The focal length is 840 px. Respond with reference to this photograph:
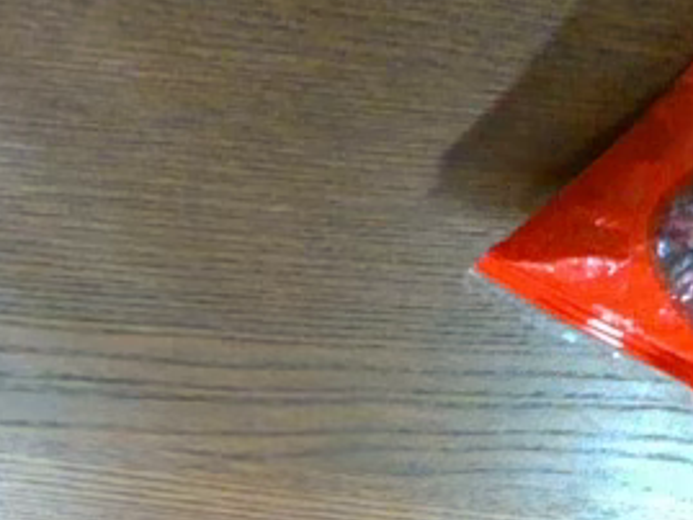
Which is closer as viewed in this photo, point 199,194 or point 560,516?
point 199,194

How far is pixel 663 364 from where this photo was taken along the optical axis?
16.5cm

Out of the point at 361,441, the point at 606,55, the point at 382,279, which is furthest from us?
the point at 361,441

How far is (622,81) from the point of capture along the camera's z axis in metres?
0.15

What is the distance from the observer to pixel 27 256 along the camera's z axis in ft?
0.59

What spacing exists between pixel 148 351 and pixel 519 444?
8.8 centimetres

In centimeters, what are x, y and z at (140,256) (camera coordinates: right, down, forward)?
(-4.3, -0.1, 17.8)

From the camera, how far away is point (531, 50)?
0.15m

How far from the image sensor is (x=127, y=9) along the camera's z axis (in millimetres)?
153

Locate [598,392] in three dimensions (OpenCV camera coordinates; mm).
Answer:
(57, 30, 189)

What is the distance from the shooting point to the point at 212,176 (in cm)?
16.8

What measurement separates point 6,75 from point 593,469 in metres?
0.15

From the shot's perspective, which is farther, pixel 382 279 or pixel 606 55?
pixel 382 279

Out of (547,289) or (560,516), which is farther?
(560,516)

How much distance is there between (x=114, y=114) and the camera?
16.3 cm

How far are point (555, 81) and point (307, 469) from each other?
0.356 feet

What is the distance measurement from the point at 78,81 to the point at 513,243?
0.09m

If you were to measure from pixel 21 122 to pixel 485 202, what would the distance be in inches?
3.65

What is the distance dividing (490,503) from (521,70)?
4.26 inches

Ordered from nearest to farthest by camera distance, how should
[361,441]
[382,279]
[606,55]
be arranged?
[606,55]
[382,279]
[361,441]

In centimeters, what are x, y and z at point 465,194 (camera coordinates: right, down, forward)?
(2.4, -1.3, 16.7)

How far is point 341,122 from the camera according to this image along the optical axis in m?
0.16

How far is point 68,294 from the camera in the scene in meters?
0.18
